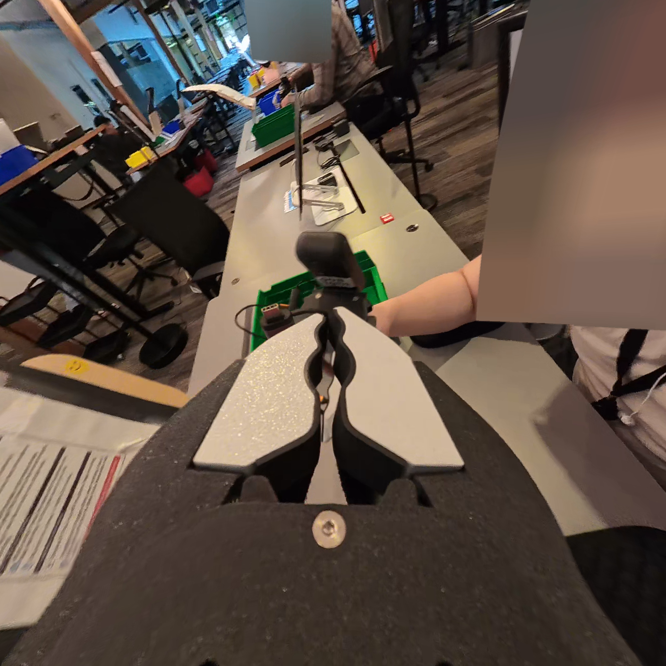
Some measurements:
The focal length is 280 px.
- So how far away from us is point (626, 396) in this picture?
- About 15.4 in.
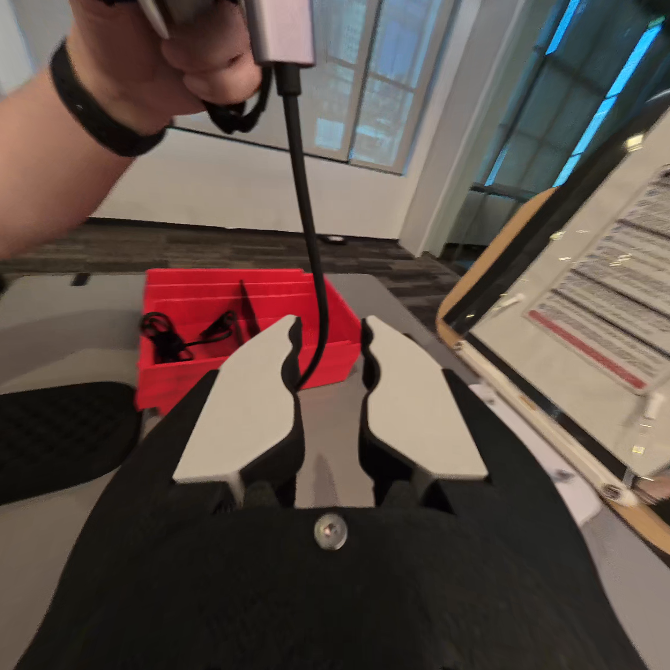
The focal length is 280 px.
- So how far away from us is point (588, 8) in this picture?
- About 114.4 in.
